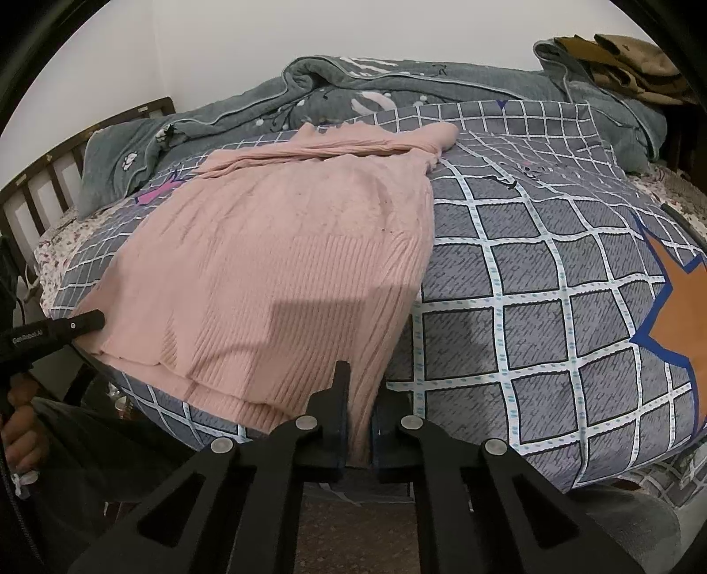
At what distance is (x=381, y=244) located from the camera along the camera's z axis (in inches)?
5.62

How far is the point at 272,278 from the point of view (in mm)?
151

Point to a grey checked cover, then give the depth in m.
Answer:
[530, 283], 0.126 m

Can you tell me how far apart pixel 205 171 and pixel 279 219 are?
28.8cm

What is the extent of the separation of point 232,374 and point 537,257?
0.180m

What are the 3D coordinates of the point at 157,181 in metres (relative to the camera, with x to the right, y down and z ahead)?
(-0.474, -0.281, 0.464)

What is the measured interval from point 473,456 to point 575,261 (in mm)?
131

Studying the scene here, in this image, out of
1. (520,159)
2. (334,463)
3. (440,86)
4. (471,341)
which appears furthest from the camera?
(440,86)

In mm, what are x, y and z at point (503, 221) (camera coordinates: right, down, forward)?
(91, -50, 150)

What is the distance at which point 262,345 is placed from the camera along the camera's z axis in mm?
132

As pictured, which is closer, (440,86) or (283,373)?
(283,373)

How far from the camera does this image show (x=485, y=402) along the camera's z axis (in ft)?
0.351

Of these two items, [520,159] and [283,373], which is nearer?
[283,373]

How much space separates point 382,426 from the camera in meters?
0.076

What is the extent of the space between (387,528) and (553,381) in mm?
525

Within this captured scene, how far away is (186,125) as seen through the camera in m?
0.495

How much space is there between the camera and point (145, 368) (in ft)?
0.451

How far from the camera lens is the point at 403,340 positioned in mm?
131
